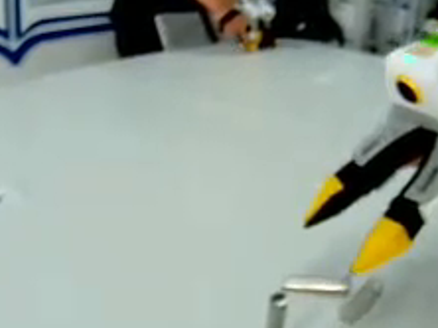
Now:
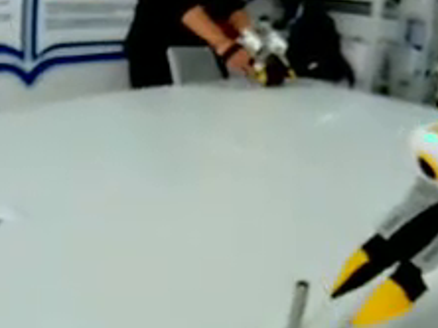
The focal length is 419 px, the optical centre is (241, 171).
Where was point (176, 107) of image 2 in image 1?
[166, 73]
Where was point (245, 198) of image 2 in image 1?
[251, 159]
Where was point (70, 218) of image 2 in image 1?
[73, 190]
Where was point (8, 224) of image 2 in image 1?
[7, 202]
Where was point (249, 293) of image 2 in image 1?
[267, 253]
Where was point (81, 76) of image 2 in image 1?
[68, 50]
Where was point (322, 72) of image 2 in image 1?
[311, 32]
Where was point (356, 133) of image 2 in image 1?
[352, 91]
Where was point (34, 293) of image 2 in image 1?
[44, 270]
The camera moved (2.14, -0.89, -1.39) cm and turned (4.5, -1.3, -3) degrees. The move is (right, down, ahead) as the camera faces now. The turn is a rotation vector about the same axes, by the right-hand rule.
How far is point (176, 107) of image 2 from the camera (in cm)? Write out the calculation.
In image 1: (166, 73)
Lens distortion: small
Corrected for the turn = (166, 73) rotated by (-4.5, 1.3, 3) degrees = (181, 104)
Disparity in x = 181 − 176 = 5 px, too small to triangulate
Depth by eye ≈ 114.7 cm
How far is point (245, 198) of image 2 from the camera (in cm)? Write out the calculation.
In image 1: (251, 159)
Lens distortion: small
Corrected for the turn = (251, 159) rotated by (-4.5, 1.3, 3) degrees = (260, 193)
Disparity in x = 260 − 245 = 15 px
Pixels from centre = 260 − 241 = 19 px
Depth = (focal length × move right − pixels from centre × move ahead) / disparity = (419 × 2.14 − 19 × (-1.39)) / 15 = (896.66 − (-26.41)) / 15 = 923.07 / 15 = 61.5 cm
